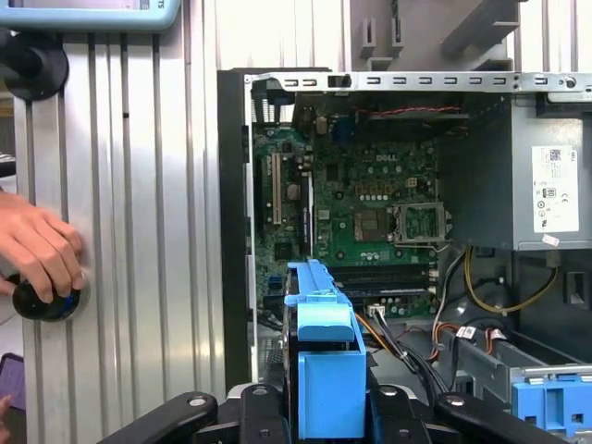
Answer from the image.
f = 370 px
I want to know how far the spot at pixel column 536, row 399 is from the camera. roughly 32.0 cm
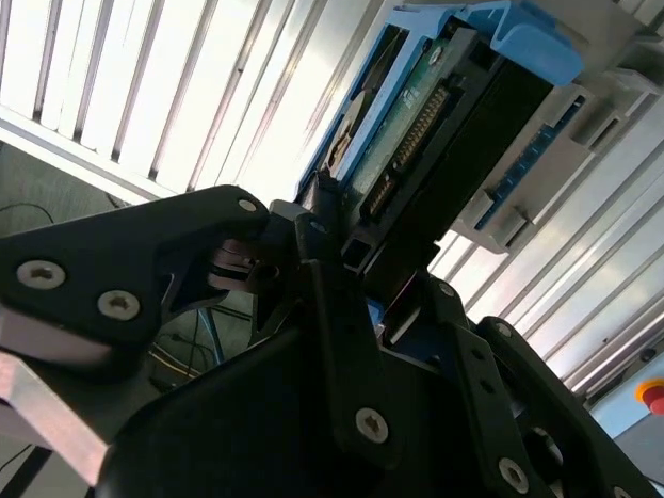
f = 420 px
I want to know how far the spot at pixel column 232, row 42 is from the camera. roughly 36.1 cm
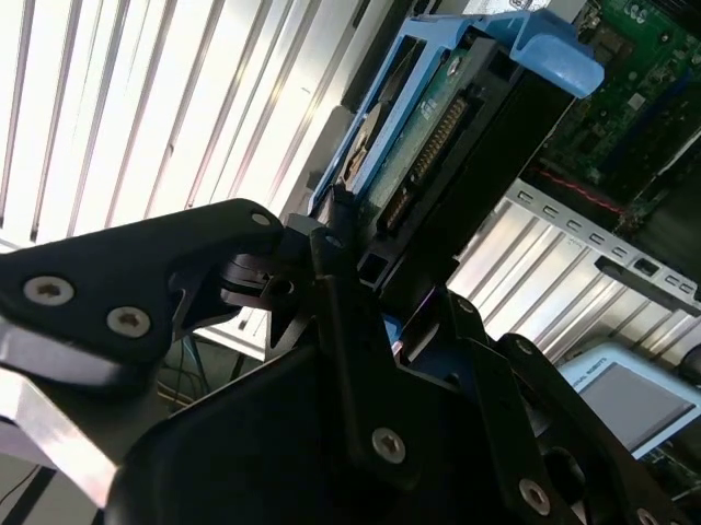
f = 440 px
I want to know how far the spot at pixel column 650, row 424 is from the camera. roughly 61.7 cm
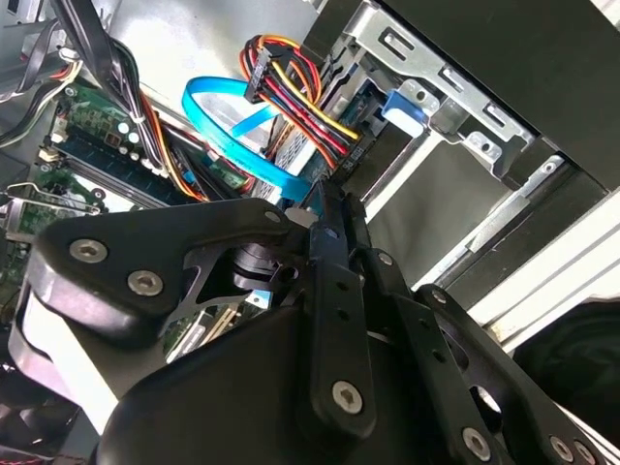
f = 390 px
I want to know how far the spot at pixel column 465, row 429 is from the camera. roughly 6.7 cm
